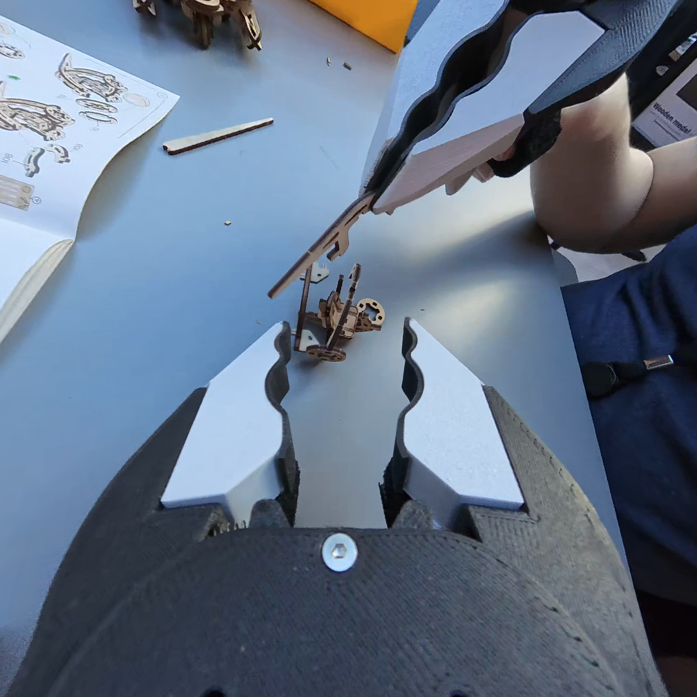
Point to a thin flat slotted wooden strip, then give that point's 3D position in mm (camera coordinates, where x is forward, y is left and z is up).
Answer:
(317, 251), at (123, 13, 41)

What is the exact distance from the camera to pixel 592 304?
303 mm

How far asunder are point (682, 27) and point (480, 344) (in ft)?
3.002

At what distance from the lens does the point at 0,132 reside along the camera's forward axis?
0.148 m

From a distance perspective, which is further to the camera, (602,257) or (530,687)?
(602,257)

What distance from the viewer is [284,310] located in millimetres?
183

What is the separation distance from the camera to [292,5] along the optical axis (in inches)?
13.21

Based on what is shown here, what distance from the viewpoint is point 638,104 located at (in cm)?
66.0

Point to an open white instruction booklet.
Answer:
[56,124]

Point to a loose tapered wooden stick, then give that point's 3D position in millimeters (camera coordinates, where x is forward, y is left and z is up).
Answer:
(216, 135), at (213, 96, 155)

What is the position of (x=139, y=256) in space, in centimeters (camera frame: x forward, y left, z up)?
(16.3, 11.6, 5.1)

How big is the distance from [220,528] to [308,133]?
30.1 cm

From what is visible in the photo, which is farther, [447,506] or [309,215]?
[309,215]

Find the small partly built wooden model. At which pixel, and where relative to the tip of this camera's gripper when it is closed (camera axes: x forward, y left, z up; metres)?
(331, 320), offset (0.012, 0.009, 0.001)

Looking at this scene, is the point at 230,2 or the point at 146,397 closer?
the point at 146,397

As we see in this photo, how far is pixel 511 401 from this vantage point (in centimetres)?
22.2

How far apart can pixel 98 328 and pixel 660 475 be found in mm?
379

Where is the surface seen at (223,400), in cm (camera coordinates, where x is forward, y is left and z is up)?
(8.7, 3.7, -1.5)

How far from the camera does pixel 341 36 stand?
35.0cm

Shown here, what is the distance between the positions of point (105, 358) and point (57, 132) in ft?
0.432

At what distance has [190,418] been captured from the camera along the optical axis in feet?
0.266
